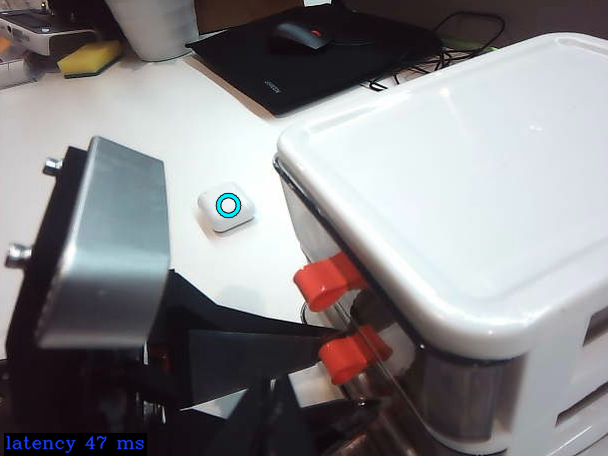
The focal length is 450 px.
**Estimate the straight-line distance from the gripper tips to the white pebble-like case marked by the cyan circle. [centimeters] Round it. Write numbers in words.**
thirty-two centimetres

